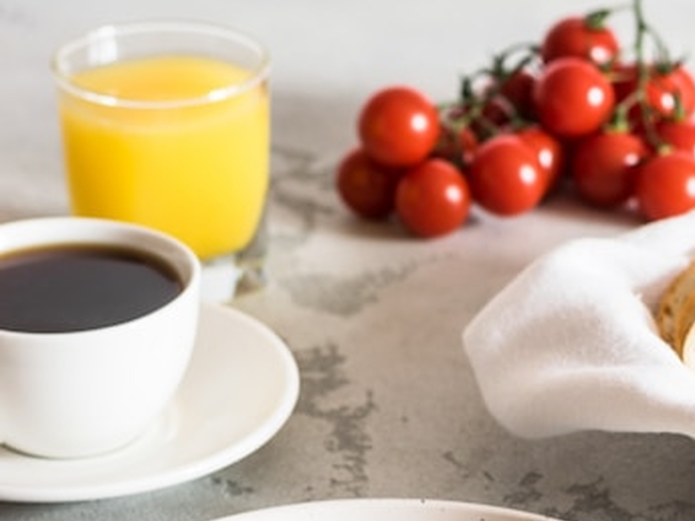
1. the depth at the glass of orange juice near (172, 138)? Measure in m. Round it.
1.07 metres.
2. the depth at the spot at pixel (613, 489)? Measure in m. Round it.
0.94 metres.
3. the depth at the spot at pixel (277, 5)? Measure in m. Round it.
1.47 metres.
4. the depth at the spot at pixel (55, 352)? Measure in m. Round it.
0.89 metres.
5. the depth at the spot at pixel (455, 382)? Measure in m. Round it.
1.03 metres.
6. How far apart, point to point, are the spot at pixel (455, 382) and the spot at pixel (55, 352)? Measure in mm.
187 millimetres.
